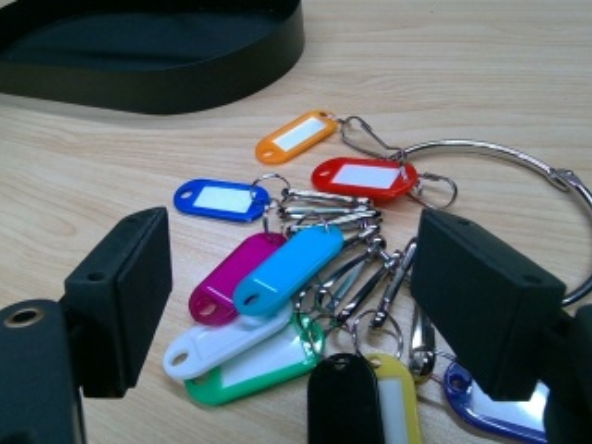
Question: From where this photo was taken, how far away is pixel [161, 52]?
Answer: 30.7 cm

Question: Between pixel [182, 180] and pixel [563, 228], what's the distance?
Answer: 16.3 cm

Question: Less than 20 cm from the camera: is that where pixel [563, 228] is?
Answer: Yes

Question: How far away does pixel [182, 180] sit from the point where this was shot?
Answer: 19.9 cm

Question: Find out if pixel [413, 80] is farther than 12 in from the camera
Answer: No

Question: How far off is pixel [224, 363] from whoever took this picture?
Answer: 12.9 cm

